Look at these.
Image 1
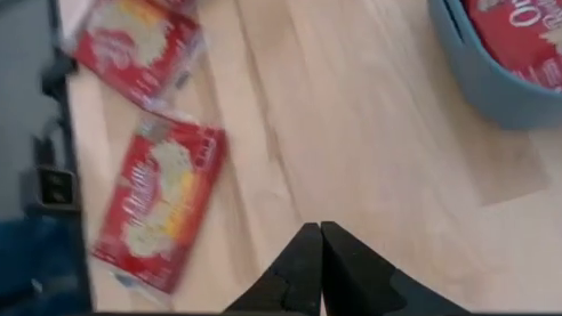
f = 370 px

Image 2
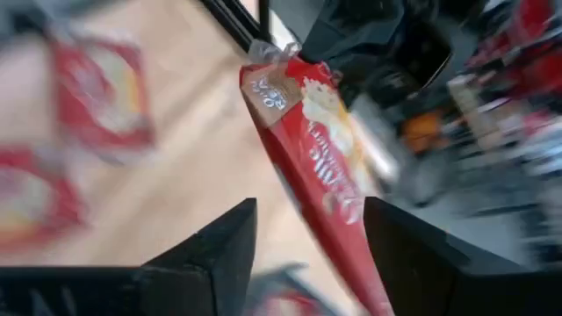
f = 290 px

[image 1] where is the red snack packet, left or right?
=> left
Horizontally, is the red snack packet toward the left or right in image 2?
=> left
